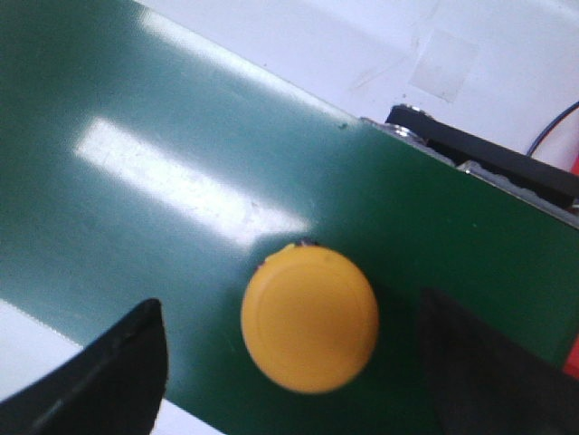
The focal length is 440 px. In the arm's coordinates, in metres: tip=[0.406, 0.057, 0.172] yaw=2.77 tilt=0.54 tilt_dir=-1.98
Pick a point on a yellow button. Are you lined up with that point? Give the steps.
Yellow button: at (308, 308)
Where the gripper would land: (295, 321)
Error right in the picture ≈ 0.005 m
Error up in the picture ≈ 0.004 m
Picture right, in the arm's axes = (cos(yaw), sin(yaw)) = (cos(2.77), sin(2.77)) = (-0.932, 0.363)
Picture up, in the arm's axes = (-sin(yaw), cos(yaw)) = (-0.363, -0.932)
Move = error right × picture right + error up × picture up = 0.005 × (-0.932, 0.363) + 0.004 × (-0.363, -0.932) = (-0.006, -0.002) m
New position = tip + move = (0.406, 0.057) + (-0.006, -0.002) = (0.400, 0.055) m
Distance to move = √((-0.006)² + (-0.002)²) = 0.006 m
Lined up (within 0.02 m)? 0.006 < 0.02, so yes
